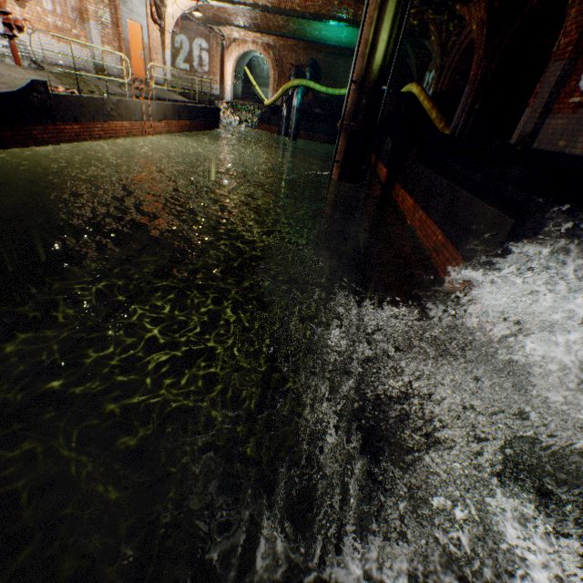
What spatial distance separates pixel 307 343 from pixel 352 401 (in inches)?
93.3

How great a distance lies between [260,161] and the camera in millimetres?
24172

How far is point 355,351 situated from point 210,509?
4699mm

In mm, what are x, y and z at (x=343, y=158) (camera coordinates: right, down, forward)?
(1704, -4342, 9484)

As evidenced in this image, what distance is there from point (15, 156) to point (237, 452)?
885 cm

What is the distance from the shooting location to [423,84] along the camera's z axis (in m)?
17.5

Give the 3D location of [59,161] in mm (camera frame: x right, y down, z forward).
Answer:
(-6717, -3761, 8445)

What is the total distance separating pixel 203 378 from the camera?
287 inches

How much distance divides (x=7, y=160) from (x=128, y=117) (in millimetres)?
4901

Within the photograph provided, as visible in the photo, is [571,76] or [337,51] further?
[337,51]

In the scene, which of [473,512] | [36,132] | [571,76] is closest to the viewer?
[473,512]

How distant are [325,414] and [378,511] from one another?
79.3 inches

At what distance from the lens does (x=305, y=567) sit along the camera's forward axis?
13.7ft

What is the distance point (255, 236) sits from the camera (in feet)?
51.0

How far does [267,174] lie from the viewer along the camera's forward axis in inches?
961

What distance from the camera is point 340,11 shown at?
12.8 meters

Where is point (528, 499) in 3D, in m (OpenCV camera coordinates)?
(2.01, 1.76, 2.46)

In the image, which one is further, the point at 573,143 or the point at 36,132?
the point at 36,132

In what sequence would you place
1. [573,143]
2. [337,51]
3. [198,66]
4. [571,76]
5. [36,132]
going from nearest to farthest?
[573,143] < [571,76] < [36,132] < [337,51] < [198,66]

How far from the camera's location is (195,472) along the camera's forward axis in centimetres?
536

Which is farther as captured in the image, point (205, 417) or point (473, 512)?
point (205, 417)

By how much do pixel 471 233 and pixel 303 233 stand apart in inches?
517

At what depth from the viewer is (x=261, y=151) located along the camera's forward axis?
2377cm
